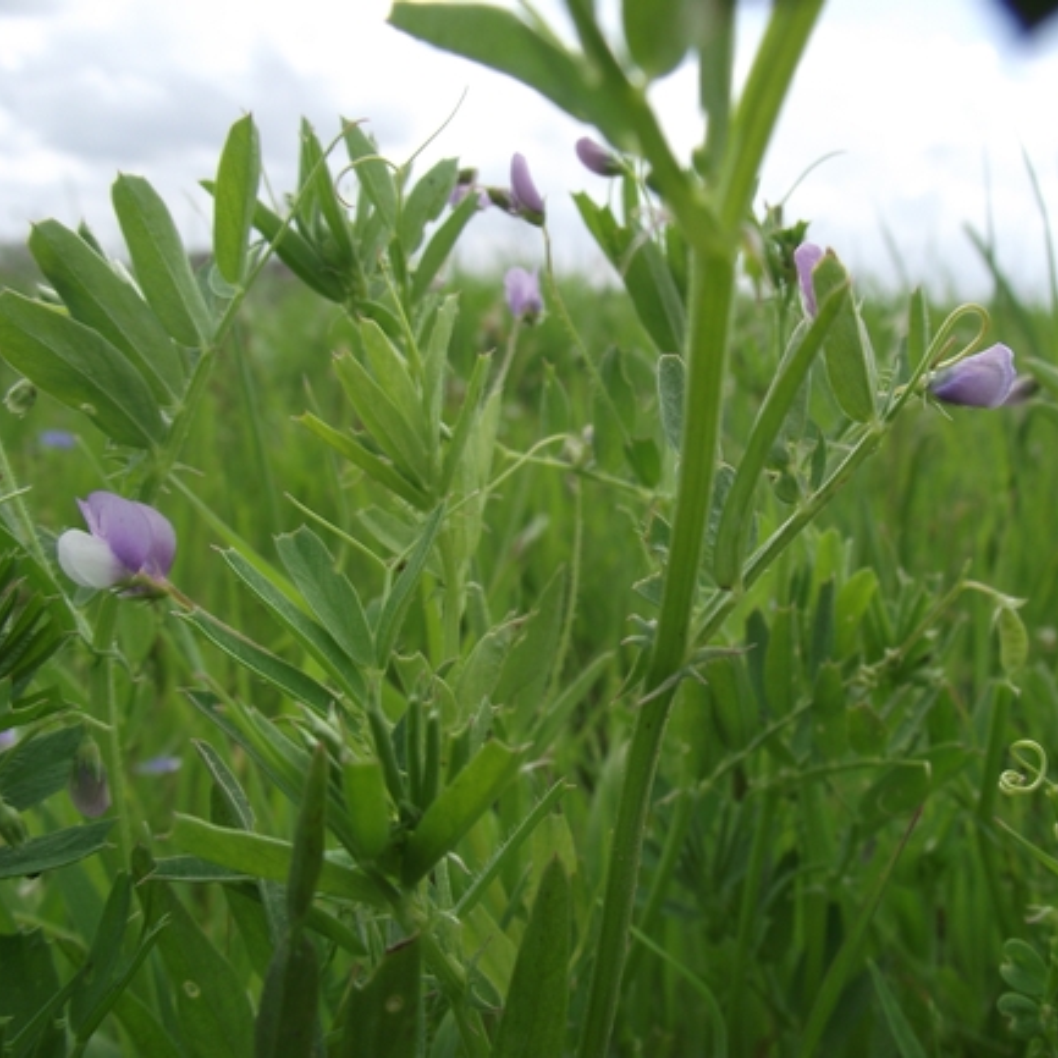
A grasp on the green leaf near column 267, row 858 requires a jaw opening of about 0.005 meters.
The depth at the green leaf near column 267, row 858 is 0.243 meters.
Between the flower petal near column 978, row 379 and the green leaf near column 267, row 858, the distance is 0.118 meters.
The actual length of the green leaf near column 267, row 858 is close to 0.028 meters.
The depth at the flower petal near column 978, row 379 is 0.274 meters.
